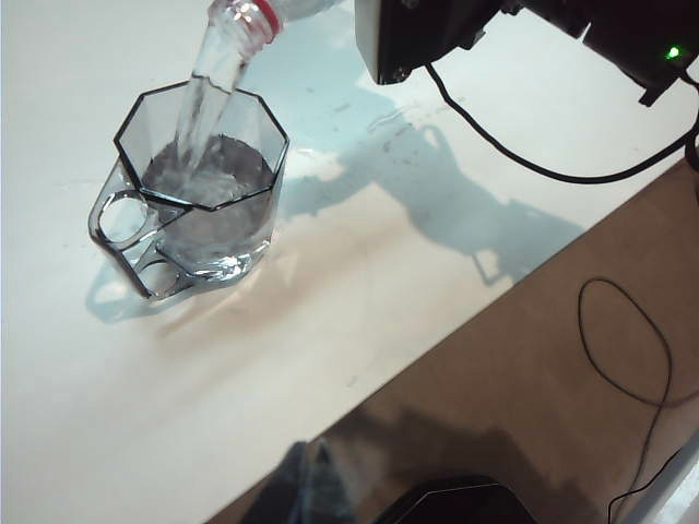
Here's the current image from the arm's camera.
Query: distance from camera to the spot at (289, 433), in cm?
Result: It's about 28.6 cm away.
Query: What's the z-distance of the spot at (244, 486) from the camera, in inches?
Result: I'd say 10.6 in.
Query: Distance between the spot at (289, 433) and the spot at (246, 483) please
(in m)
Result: The distance is about 0.034 m.
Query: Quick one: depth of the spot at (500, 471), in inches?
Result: The camera is 41.9 in from the spot at (500, 471).
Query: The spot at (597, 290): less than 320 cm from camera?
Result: Yes
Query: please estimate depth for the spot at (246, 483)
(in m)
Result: The spot at (246, 483) sits about 0.271 m away.
